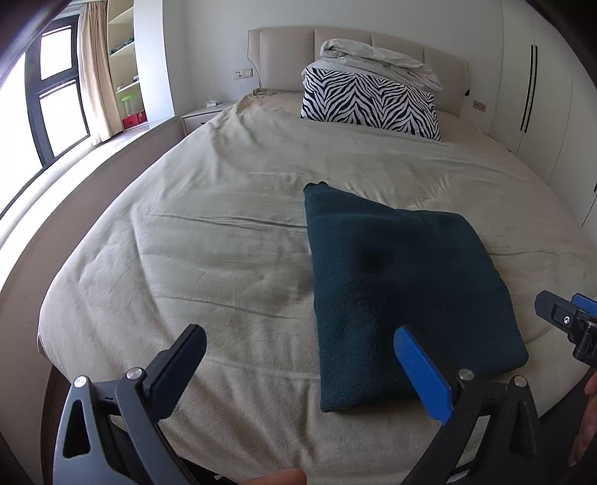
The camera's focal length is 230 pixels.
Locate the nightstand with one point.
[201, 115]

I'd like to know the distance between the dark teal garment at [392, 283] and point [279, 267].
Approximately 5.1 inches

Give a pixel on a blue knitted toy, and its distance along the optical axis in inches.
Not in the image

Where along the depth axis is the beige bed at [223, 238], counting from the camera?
Approximately 11.8 inches

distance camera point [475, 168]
Approximately 20.9 inches

